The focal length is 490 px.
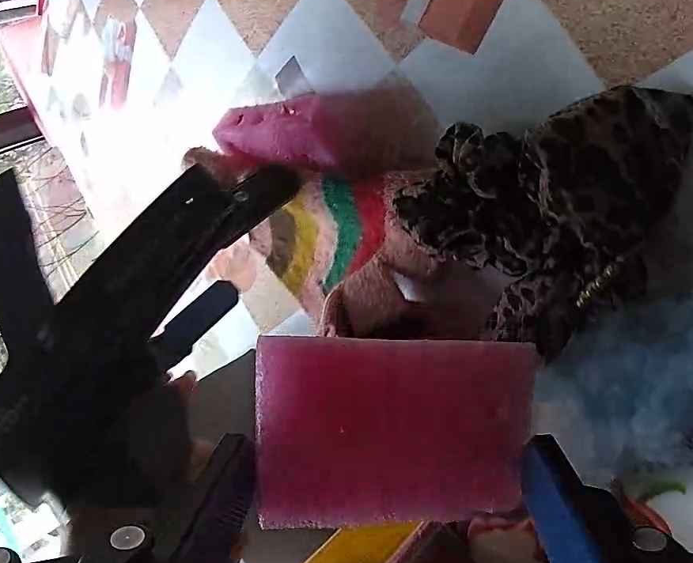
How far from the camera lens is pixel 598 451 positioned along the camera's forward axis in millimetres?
139

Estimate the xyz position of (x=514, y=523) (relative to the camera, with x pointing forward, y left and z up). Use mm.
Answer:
(160, -62, -91)

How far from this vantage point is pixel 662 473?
12.3 centimetres

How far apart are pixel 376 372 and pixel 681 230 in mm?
118

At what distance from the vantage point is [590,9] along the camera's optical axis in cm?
13.4

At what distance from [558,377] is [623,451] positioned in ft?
0.121

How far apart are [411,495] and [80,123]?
48.1 centimetres

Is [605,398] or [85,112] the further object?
[85,112]

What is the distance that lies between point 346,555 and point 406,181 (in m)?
0.171

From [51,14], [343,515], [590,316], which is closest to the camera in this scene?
[343,515]

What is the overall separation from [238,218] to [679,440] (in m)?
0.170

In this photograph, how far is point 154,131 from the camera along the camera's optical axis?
33.9 centimetres

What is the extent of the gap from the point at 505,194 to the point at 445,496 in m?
0.103

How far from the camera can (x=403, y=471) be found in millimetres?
106

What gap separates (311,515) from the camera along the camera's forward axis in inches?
4.28

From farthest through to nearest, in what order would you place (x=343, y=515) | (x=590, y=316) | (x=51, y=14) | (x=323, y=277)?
(x=51, y=14) → (x=323, y=277) → (x=590, y=316) → (x=343, y=515)

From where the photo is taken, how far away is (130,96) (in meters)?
0.346

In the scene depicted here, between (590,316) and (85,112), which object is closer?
(590,316)

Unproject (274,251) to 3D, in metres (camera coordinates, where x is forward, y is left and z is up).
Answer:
(0.277, 0.041, 0.017)

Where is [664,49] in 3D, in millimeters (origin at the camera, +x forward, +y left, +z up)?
(122, -102, 79)

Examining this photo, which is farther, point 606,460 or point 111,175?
point 111,175

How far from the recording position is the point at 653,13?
0.391 ft

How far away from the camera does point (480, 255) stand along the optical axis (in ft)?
0.573
